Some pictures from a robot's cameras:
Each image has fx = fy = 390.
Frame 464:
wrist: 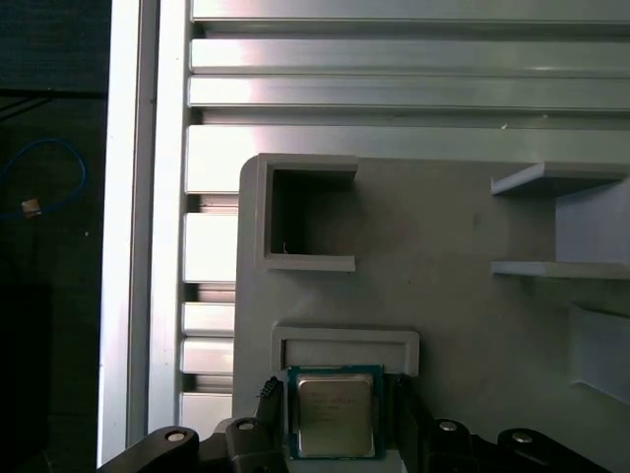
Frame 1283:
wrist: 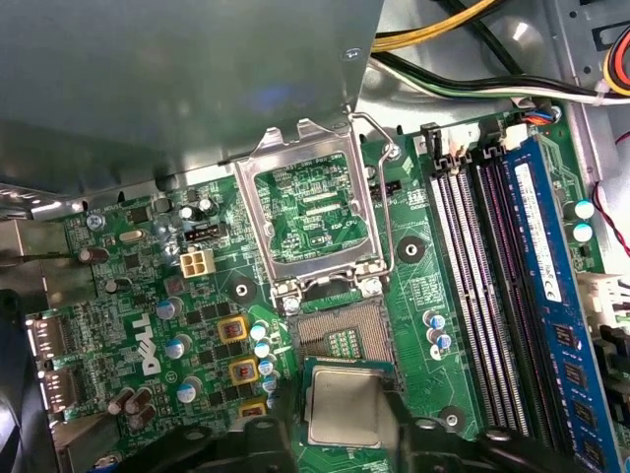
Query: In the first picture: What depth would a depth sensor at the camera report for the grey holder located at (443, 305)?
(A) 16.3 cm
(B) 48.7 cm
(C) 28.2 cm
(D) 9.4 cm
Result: A
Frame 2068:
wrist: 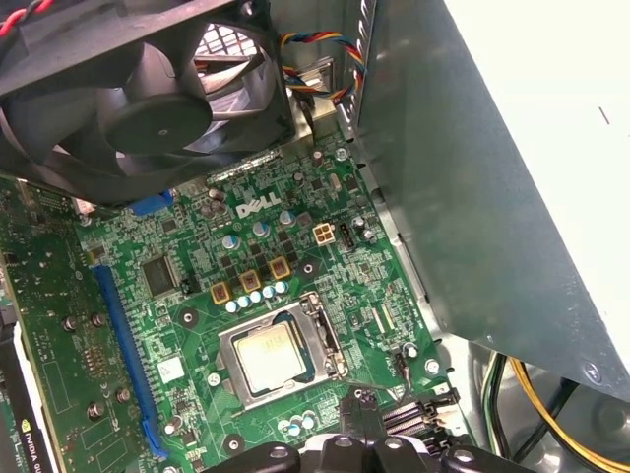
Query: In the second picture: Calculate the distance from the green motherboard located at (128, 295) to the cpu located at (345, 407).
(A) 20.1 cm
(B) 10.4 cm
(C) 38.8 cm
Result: B
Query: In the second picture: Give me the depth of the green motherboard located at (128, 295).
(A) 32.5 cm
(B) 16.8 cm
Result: B
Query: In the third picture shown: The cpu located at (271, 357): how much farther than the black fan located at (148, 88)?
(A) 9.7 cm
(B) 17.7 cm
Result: A
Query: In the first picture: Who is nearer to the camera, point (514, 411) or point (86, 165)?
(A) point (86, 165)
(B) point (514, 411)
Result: B
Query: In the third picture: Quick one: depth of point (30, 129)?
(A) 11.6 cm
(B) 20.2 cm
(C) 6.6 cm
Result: A
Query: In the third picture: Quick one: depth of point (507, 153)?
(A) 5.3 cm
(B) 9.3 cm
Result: B
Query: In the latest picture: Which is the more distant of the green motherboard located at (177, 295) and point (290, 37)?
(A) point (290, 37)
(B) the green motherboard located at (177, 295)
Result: B
